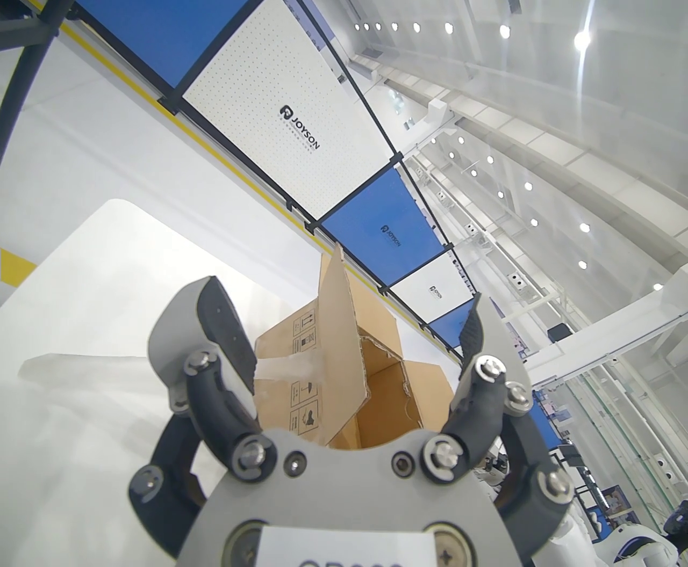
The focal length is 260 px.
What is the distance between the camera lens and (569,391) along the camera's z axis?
25.801 ft

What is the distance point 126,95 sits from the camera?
140.9cm

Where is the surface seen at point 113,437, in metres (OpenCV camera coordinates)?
(-0.249, 0.162, 0.250)

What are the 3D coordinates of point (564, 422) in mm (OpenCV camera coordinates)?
(6599, 4286, 7450)

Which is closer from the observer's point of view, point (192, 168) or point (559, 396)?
point (192, 168)

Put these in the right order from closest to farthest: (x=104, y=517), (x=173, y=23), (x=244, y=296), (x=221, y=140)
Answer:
(x=104, y=517) < (x=244, y=296) < (x=173, y=23) < (x=221, y=140)

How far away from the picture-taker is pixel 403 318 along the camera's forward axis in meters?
3.876

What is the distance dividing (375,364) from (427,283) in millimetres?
3232

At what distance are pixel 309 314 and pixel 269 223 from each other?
181.3cm

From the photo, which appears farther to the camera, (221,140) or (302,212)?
(302,212)

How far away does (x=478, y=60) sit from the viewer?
7768 millimetres

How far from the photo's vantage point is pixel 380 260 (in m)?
3.201

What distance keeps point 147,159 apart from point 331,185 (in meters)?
1.457

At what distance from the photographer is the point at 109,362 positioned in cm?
28.4

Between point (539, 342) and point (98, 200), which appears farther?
point (539, 342)

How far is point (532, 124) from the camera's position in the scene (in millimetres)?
7612

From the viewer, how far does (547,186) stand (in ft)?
24.774

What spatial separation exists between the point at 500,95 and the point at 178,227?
10537mm

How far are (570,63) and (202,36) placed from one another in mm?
8470

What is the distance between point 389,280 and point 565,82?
24.989 feet

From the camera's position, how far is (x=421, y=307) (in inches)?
159.58

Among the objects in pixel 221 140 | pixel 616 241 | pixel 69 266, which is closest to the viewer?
pixel 69 266

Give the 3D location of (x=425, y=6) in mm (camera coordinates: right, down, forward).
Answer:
(2507, -9289, 7859)
